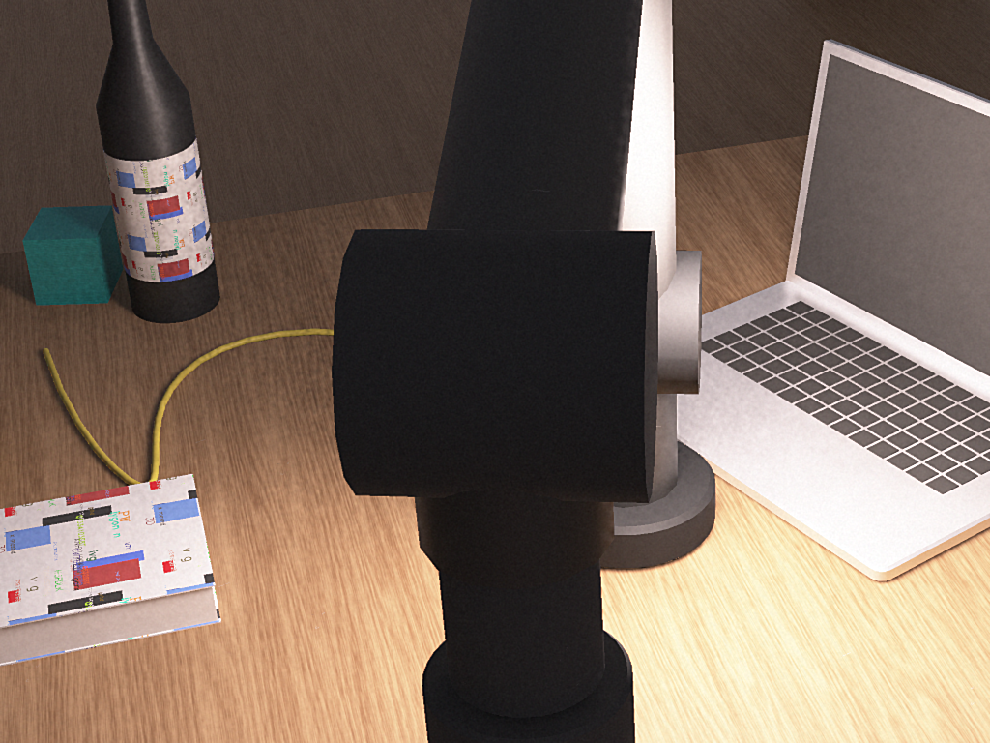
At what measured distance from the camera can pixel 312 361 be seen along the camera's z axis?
1.487m

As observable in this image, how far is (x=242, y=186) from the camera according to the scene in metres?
3.489

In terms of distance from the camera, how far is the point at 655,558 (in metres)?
1.222

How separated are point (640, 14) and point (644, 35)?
0.254 m

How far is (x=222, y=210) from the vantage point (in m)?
3.403

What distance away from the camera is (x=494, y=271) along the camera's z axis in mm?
602

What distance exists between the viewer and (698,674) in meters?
1.134

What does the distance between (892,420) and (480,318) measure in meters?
0.806

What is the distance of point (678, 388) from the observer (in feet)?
3.858

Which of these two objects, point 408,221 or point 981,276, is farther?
point 408,221

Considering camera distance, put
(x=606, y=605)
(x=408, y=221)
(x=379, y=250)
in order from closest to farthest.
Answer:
(x=379, y=250) < (x=606, y=605) < (x=408, y=221)

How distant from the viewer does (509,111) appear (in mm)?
674

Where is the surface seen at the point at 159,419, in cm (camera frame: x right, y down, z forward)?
(-25.8, 3.7, 141.5)

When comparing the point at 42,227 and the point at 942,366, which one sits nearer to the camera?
the point at 942,366

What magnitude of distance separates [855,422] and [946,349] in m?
0.113

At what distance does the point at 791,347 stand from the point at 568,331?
0.876 meters

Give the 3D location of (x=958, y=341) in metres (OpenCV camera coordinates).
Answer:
(0.350, -0.023, 1.390)
